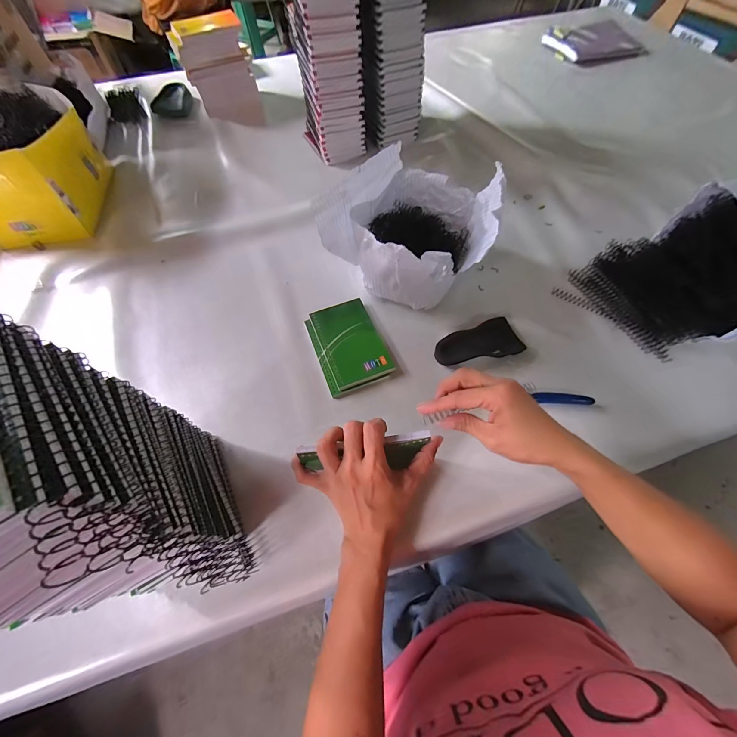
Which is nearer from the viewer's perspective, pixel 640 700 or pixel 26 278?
pixel 640 700

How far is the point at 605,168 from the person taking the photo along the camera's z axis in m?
0.594

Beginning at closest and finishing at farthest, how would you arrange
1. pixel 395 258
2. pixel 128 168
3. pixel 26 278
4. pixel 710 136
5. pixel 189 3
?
pixel 395 258 → pixel 26 278 → pixel 128 168 → pixel 710 136 → pixel 189 3

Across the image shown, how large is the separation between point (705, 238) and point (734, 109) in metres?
0.644

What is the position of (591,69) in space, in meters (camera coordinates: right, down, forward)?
(0.555, -0.745, 0.826)

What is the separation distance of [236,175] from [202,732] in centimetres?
133.5

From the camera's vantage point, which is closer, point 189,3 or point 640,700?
point 640,700

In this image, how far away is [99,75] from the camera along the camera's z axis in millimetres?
1381

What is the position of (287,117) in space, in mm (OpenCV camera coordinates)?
(-190, -588, 778)

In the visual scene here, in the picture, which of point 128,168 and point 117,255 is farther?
point 128,168

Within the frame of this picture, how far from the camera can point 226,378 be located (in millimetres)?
450

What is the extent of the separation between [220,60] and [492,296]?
0.772 meters

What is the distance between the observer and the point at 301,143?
712 mm

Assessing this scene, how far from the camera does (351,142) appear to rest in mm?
653

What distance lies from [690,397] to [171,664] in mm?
1288

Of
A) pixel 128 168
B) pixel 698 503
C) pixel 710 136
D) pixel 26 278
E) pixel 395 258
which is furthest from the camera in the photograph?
pixel 698 503

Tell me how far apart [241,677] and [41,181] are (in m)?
1.200

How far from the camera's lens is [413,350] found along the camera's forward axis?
46.2 cm

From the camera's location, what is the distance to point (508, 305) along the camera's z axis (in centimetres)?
49.0

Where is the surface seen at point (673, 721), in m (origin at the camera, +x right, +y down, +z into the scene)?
(0.174, 0.201, 0.189)

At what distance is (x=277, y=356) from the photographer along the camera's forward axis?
461 millimetres

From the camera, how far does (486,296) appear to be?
50.5cm

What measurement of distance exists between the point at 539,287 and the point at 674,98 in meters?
0.845
